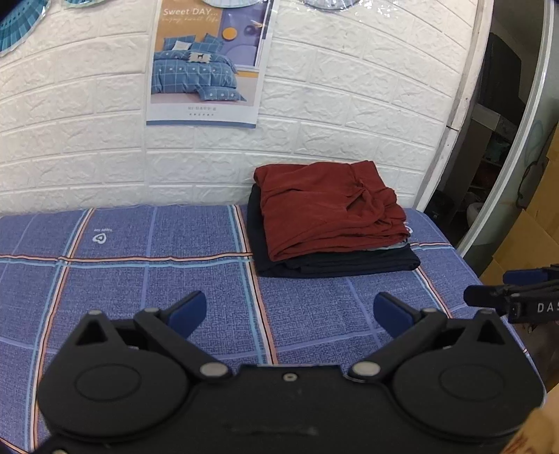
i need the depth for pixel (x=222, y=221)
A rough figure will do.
approximately 44 cm
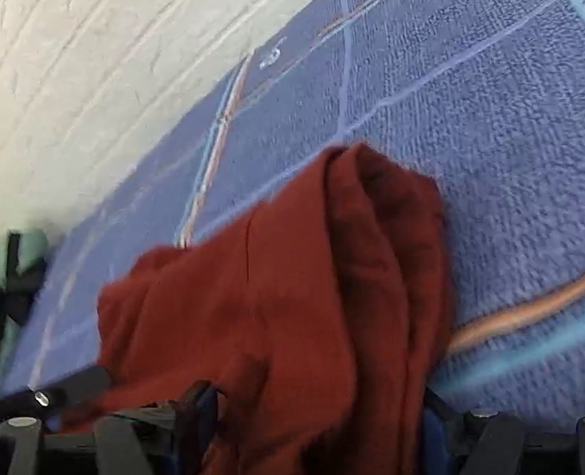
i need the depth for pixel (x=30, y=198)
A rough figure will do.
approximately 86 cm
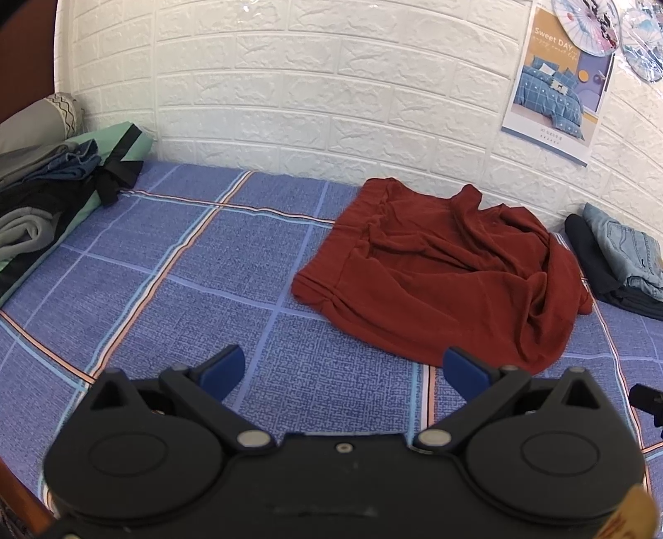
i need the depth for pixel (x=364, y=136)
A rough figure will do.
approximately 57 cm
